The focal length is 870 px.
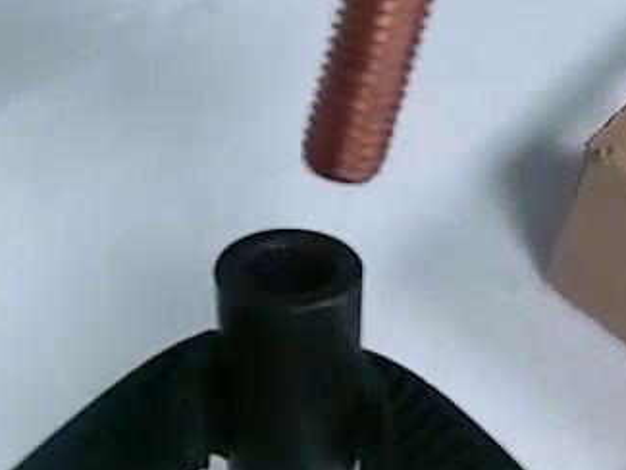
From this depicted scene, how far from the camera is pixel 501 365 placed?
0.260 meters

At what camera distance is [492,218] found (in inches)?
11.45

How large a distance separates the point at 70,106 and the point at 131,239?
6.6 centimetres

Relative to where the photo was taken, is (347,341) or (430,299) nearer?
(347,341)

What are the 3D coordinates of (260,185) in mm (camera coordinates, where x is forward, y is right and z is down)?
(300, -18, -17)

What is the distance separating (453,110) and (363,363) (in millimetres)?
203

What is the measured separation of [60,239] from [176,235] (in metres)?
0.038

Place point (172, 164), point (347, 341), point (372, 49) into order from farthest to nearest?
point (172, 164)
point (347, 341)
point (372, 49)

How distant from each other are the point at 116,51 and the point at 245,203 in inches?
3.56

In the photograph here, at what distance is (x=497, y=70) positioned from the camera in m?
0.331

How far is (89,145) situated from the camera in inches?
12.20

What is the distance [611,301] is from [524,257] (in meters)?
0.032

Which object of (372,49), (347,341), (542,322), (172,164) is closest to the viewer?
(372,49)

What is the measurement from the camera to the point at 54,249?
285 mm

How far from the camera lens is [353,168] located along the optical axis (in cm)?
9.6

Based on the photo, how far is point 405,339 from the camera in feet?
0.870

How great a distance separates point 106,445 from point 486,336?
175mm

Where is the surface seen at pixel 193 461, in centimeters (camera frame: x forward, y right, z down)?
(11.9, -1.6, 3.1)

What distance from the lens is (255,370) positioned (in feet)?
0.396

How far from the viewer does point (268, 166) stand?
0.304 m

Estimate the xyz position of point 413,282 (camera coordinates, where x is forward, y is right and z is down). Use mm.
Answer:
(277, 32, 15)

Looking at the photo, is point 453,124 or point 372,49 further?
point 453,124
